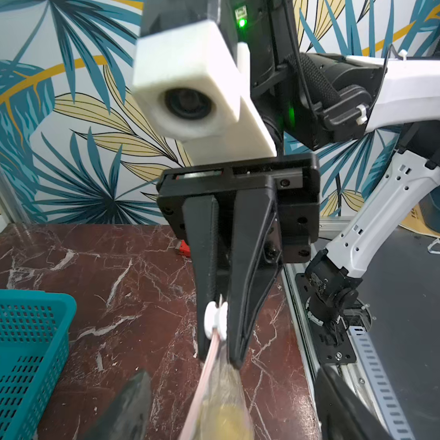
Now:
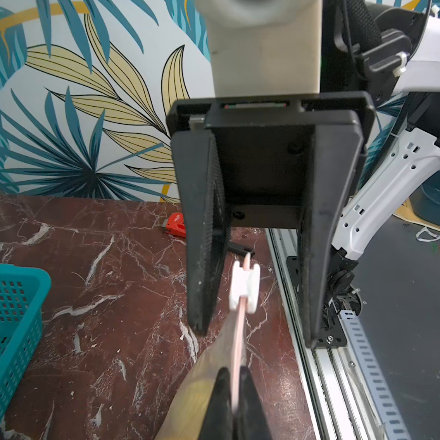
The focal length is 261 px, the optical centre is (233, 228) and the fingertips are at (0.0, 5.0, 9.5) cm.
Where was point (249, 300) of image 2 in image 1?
[219, 331]
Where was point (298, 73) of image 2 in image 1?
[253, 147]
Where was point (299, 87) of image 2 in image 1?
[258, 154]
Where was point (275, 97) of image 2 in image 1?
[238, 162]
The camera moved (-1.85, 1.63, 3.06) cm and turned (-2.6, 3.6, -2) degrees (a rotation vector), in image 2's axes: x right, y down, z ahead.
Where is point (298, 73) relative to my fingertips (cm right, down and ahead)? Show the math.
In image 1: (253, 147)
Lens distortion: small
With the camera's turn undone = (253, 147) rotated by (2.6, -3.6, 2) degrees = (240, 135)
Shift in y = 135 - 73 = 62 px
Pixels from centre = 135 - 228 = -93 px
Depth = (focal length * move down - pixels from centre * move ahead) / shift = (261 * 1.63 - (-93) * 3.06) / 62 = (425.43 - (-284.58)) / 62 = 710.01 / 62 = 11.5 cm
Right of the camera ~ 2.9 cm
Down from the camera ~ -6.4 cm
Offset = (right, down, depth) - fingertips = (2.9, -6.4, 11.5) - (0.0, 5.0, 9.5) = (2.9, -11.4, 2.0) cm
Is that point where the fingertips would close? no
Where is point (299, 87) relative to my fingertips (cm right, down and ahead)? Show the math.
In image 1: (258, 154)
Lens distortion: small
With the camera's turn undone = (258, 154) rotated by (2.6, -3.6, 2) degrees = (245, 142)
Shift in y = 142 - 87 = 55 px
Pixels from centre = 142 - 228 = -86 px
Depth = (focal length * move down - pixels from centre * move ahead) / shift = (261 * 1.63 - (-86) * 3.06) / 55 = (425.43 - (-263.16)) / 55 = 688.59 / 55 = 12.5 cm
Right of the camera ~ 3.2 cm
Down from the camera ~ -6.3 cm
Offset = (right, down, depth) - fingertips = (3.2, -6.3, 12.5) - (0.0, 5.0, 9.5) = (3.2, -11.3, 3.0) cm
Is that point where the fingertips would close? no
